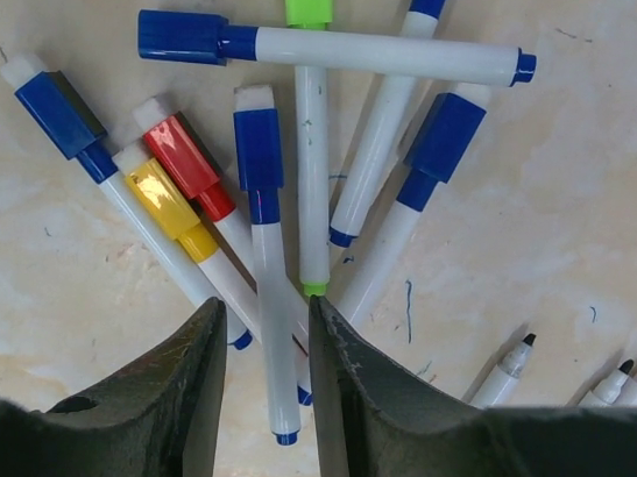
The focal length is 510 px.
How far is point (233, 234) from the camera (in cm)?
15.7
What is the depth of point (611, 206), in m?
0.17
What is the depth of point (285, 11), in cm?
14.6
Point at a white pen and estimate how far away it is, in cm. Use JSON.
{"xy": [495, 392], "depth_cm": 18.0}
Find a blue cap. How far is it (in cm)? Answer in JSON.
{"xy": [49, 97], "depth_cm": 13.9}
